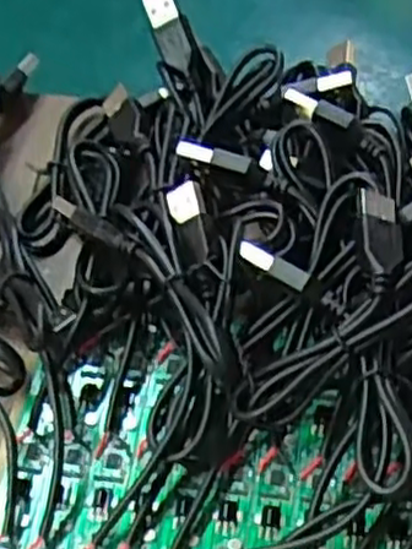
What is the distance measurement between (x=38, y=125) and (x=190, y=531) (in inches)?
7.45

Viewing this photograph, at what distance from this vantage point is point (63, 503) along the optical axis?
25.9cm

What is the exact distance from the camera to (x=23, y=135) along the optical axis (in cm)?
35.9

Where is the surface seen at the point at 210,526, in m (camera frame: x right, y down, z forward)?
(0.001, 0.079, 0.249)

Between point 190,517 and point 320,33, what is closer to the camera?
point 190,517

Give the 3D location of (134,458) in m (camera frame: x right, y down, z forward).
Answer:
(-0.024, 0.061, 0.266)

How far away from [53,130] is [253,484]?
0.566ft

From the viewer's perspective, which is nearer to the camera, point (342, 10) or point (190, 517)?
point (190, 517)

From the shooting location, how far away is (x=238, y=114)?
12.78 inches

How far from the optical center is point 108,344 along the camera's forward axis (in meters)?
0.292

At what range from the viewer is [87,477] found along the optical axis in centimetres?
26.3

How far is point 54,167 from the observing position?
0.328m

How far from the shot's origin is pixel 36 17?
1.509ft

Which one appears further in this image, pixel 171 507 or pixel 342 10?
pixel 342 10

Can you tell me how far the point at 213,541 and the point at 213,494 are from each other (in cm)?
1.6

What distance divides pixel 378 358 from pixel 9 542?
12.8 cm

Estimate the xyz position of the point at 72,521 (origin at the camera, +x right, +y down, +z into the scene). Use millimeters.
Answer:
(-42, 78, 255)

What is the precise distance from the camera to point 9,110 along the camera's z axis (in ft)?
1.214

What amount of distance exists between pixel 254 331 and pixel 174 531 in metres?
0.070

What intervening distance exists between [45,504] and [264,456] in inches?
2.81

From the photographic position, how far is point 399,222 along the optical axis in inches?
10.35
